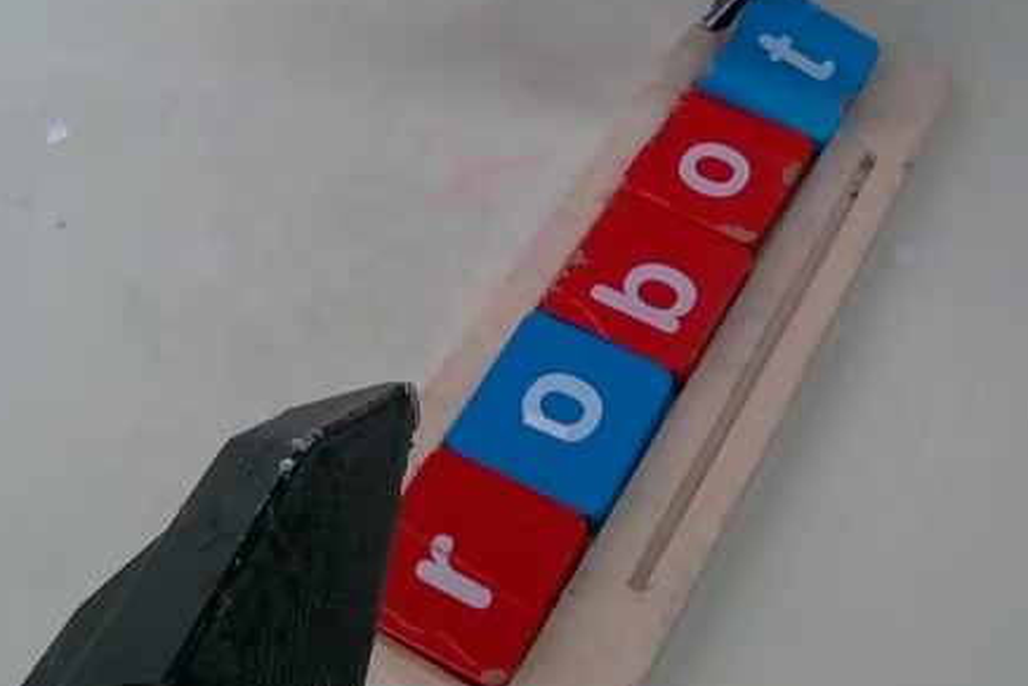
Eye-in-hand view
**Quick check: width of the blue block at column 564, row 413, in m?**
0.031 meters or so.

